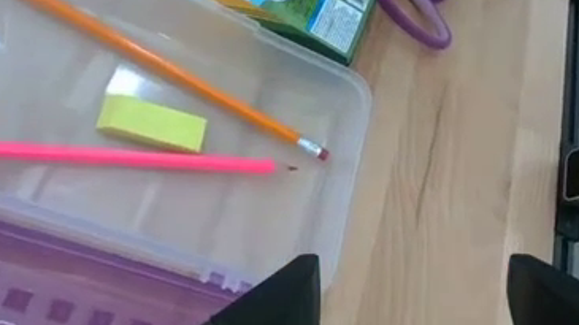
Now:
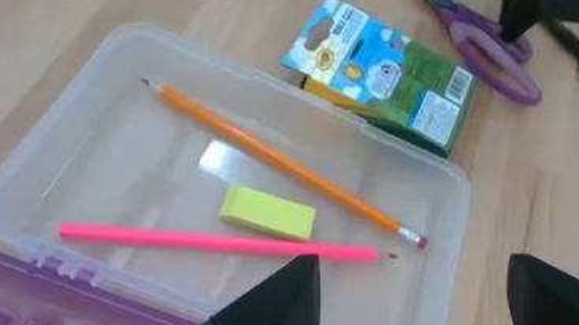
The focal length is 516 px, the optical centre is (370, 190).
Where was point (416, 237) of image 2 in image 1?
[317, 148]
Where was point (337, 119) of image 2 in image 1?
[228, 22]
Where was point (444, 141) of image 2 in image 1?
[346, 49]
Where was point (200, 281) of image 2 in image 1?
[76, 198]
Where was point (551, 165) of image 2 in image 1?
[457, 78]
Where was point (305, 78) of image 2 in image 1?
out of view
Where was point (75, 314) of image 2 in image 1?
out of view
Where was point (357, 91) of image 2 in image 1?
out of view
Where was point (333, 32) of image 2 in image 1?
out of view
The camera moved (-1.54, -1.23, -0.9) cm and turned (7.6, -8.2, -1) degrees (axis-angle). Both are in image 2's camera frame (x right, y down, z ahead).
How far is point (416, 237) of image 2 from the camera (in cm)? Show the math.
Same point in image 1: (317, 148)
Lens distortion: small
Corrected for the turn = (317, 148) rotated by (-7.6, 8.2, 1) degrees = (391, 216)
Disparity in x = 391 − 416 = -25 px
Pixels from centre = 391 − 370 = 21 px
Depth = (focal length × move right − pixels from centre × move ahead) / disparity = (516 × (-1.54) − 21 × (-0.9)) / (-25) = (-794.64 − (-18.9)) / (-25) = -775.74 / (-25) = 31.0 cm
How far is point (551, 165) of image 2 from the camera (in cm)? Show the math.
Same point in image 1: (457, 78)
Lens distortion: small
Corrected for the turn = (457, 78) rotated by (-7.6, 8.2, 1) degrees = (534, 148)
Disparity in x = 534 − 551 = -17 px
Pixels from centre = 534 − 370 = 164 px
Depth = (focal length × move right − pixels from centre × move ahead) / disparity = (516 × (-1.54) − 164 × (-0.9)) / (-17) = (-794.64 − (-147.6)) / (-17) = -647.04 / (-17) = 38.1 cm
